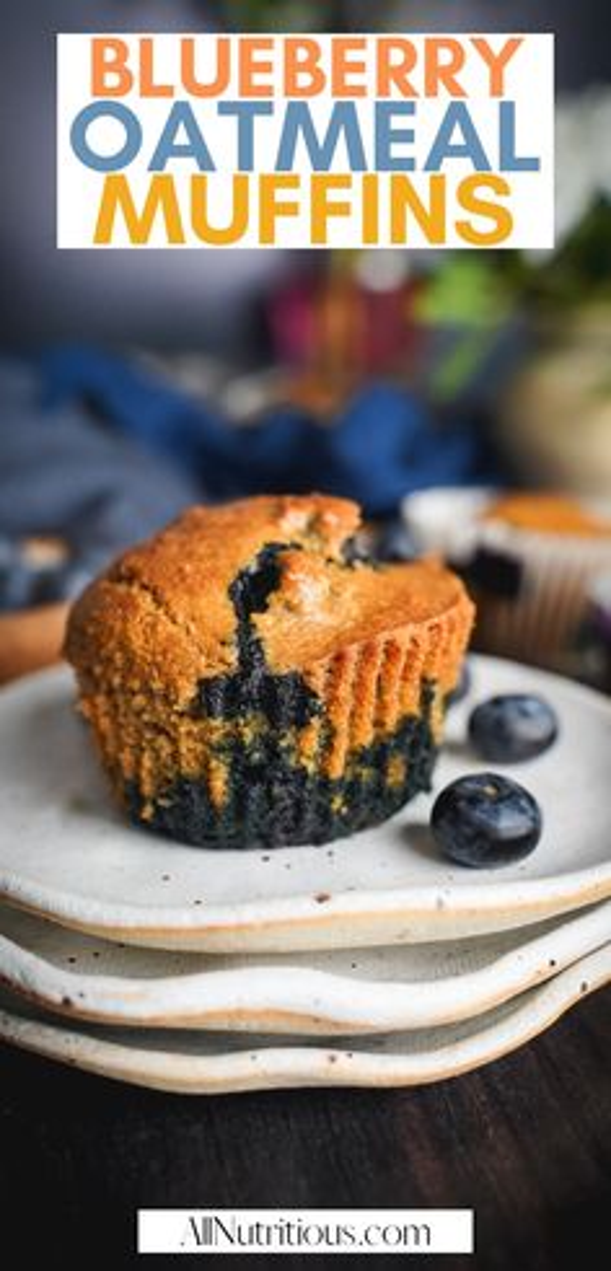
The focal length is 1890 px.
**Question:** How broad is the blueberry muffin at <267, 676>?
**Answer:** 6.5 cm

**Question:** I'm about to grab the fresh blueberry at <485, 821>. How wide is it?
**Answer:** 1.8 cm

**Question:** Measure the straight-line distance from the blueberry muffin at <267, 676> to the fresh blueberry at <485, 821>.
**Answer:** 4.4 cm

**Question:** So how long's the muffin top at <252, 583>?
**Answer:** 6.5 cm

